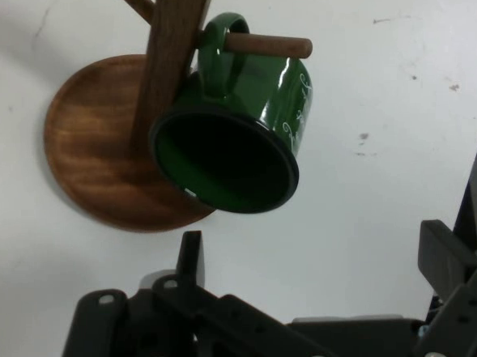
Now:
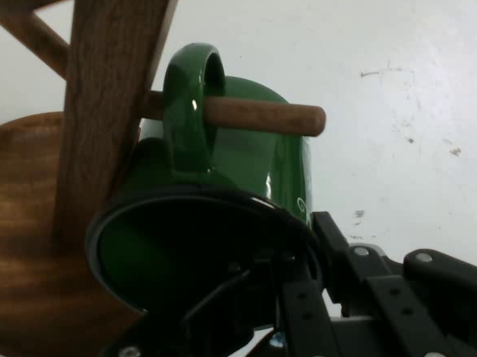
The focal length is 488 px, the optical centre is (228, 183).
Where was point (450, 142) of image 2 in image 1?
[449, 79]
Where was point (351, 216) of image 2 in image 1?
[357, 138]
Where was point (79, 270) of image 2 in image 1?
[149, 167]
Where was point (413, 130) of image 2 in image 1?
[417, 69]
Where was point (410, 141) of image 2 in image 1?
[414, 78]
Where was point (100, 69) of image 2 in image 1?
[173, 15]
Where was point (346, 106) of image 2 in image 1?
[358, 49]
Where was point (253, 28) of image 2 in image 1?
out of view
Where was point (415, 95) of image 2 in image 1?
[421, 39]
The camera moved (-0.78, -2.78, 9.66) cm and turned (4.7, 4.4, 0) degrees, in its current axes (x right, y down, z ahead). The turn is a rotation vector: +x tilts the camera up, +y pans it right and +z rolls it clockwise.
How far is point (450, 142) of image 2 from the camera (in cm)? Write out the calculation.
Same point in image 1: (449, 79)
Lens distortion: small
With the camera's turn undone = (449, 79) rotated by (-4.7, -4.4, 0) degrees = (403, 123)
Disparity in x = 403 - 450 = -47 px
Pixels from centre = 403 - 228 = 175 px
Depth = (focal length × move right - pixels from centre × move ahead) / disparity = (488 × (-0.78) - 175 × 9.66) / (-47) = (-380.64 - 1690.5) / (-47) = -2071.14 / (-47) = 44.1 cm
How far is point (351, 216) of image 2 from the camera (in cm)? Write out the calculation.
Same point in image 1: (357, 138)
Lens distortion: small
With the camera's turn undone = (357, 138) rotated by (-4.7, -4.4, 0) degrees = (317, 179)
Disparity in y = 179 - 216 = -37 px
Pixels from centre = 179 - 183 = -4 px
Depth = (focal length × move down - pixels from centre × move ahead) / disparity = (488 × (-2.78) - (-4) × 9.66) / (-37) = (-1356.64 - (-38.64)) / (-37) = -1318 / (-37) = 35.6 cm
